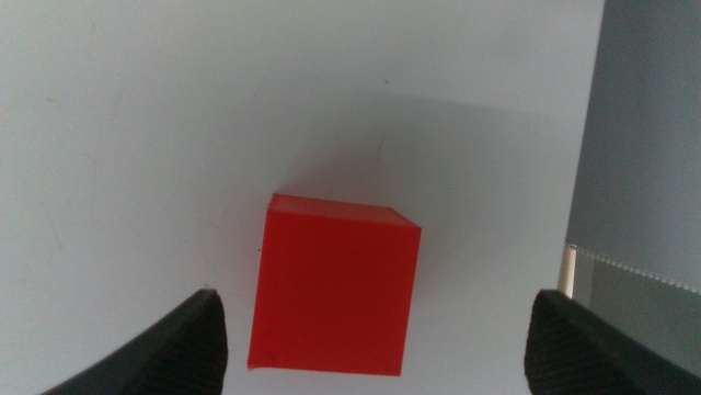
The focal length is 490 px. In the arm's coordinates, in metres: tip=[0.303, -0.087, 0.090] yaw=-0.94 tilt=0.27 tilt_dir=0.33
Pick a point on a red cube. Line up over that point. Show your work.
Red cube: at (333, 282)
Spot straight below the gripper: (364, 290)
Offset right in the image ≈ -0.010 m
Offset up in the image ≈ 0.002 m
Image right, in the arm's axes = (cos(yaw), sin(yaw)) = (cos(-0.94), sin(-0.94)) = (0.590, -0.808)
Image up, in the arm's axes = (-sin(yaw), cos(yaw)) = (0.808, 0.590)
Move = offset right × image right + offset up × image up = -0.010 × (0.590, -0.808) + 0.002 × (0.808, 0.590) = (-0.004, 0.009) m
Target = tip + move = (0.303, -0.087) + (-0.004, 0.009) = (0.299, -0.078) m
Length of the move = √((-0.004)² + 0.009²) = 0.010 m
Already lined up (within 0.02 m)? 0.010 < 0.02, so yes
